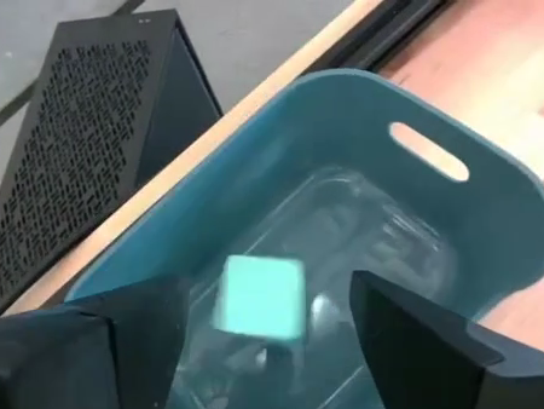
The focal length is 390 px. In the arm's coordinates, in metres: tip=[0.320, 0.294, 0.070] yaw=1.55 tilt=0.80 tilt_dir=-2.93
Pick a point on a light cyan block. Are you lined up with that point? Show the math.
Light cyan block: at (261, 297)
Going straight down, the gripper lands at: (284, 316)
Gap right in the image ~ -0.008 m
Gap up in the image ~ 0.007 m
Image right, in the arm's axes = (cos(yaw), sin(yaw)) = (cos(1.55), sin(1.55)) = (0.021, 1.000)
Image up, in the arm's axes = (-sin(yaw), cos(yaw)) = (-1.000, 0.021)
Move = gap right * image right + gap up * image up = -0.008 * (0.021, 1.000) + 0.007 * (-1.000, 0.021) = (-0.007, -0.008) m
Goal = tip + move = (0.320, 0.294) + (-0.007, -0.008) = (0.313, 0.286) m
Length of the move = sqrt((-0.007)**2 + (-0.008)**2) = 0.011 m
Lined up (within 0.02 m)? 0.011 < 0.02, so yes
